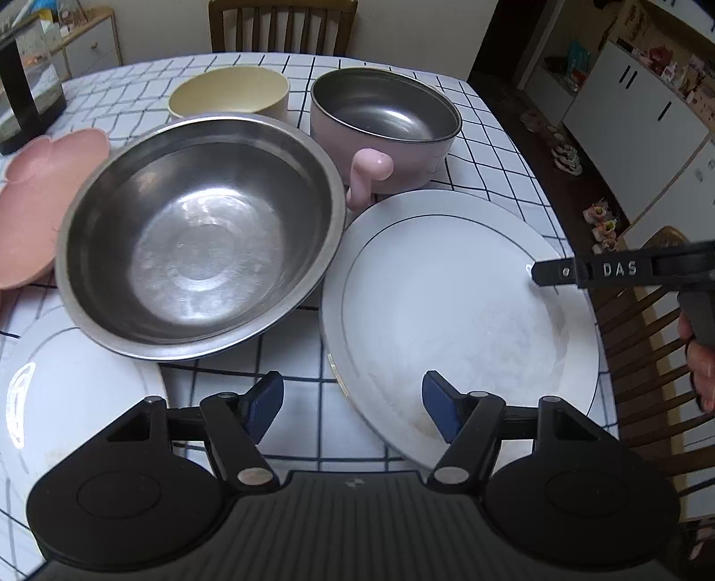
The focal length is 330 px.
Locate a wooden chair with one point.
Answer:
(296, 2)

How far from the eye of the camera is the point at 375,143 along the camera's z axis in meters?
0.20

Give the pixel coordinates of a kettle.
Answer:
(22, 90)

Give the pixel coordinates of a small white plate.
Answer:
[67,393]

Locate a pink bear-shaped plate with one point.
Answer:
(35, 201)

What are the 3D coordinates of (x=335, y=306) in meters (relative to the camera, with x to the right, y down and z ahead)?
(-0.012, 0.005, 0.206)

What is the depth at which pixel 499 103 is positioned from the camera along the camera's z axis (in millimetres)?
2084

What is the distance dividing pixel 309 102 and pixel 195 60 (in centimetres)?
24.4

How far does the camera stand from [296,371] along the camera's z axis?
0.20 meters

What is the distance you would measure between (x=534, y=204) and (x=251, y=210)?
0.28 metres

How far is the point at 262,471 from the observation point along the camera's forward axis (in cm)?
6.1

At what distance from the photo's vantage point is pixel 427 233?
263mm

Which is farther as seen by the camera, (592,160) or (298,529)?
(592,160)

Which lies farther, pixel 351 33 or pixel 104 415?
pixel 351 33

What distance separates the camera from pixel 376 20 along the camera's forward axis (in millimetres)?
803

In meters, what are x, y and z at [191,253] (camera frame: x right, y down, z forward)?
(-0.118, -0.032, 0.220)

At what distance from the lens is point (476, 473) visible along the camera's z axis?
0.197ft

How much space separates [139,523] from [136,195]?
240 millimetres

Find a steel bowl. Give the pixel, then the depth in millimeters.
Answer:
(201, 233), 229 millimeters

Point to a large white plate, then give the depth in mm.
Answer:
(447, 304), 235 mm

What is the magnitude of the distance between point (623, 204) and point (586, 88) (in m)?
0.88

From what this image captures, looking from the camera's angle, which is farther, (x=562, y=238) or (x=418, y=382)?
(x=562, y=238)

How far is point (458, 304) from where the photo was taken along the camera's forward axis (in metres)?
0.24
